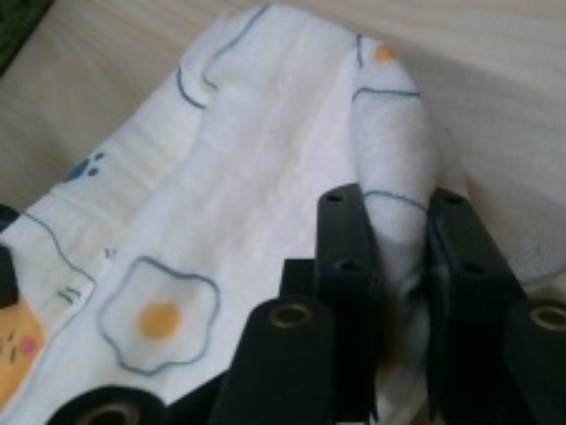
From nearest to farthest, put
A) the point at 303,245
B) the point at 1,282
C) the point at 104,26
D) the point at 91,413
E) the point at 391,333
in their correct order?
the point at 91,413 → the point at 391,333 → the point at 303,245 → the point at 1,282 → the point at 104,26

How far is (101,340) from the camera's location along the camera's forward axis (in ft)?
0.448

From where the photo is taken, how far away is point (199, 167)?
0.155m

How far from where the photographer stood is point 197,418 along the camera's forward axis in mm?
63

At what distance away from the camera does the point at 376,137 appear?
9.7 centimetres

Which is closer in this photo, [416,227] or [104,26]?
[416,227]

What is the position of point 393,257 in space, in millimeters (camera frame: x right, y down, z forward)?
(18, 7, 86)

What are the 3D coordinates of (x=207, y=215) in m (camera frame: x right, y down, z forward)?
(-0.018, 0.000, 0.140)

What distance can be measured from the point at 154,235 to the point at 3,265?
0.154 feet

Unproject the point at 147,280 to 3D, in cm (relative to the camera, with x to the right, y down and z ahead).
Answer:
(-3.2, 1.6, 13.6)

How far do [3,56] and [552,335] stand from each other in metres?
0.313

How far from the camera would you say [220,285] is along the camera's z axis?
0.126m

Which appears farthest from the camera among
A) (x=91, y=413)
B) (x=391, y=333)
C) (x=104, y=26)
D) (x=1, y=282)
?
(x=104, y=26)

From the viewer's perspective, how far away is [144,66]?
8.80 inches

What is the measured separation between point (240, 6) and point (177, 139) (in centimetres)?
6.1

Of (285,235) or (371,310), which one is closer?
(371,310)

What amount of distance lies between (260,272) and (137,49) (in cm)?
14.9

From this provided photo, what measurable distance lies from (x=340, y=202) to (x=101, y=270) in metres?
0.092

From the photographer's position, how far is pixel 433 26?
0.146 m

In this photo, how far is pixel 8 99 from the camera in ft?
0.949

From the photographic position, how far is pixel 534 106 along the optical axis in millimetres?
121

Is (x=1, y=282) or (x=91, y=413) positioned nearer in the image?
(x=91, y=413)
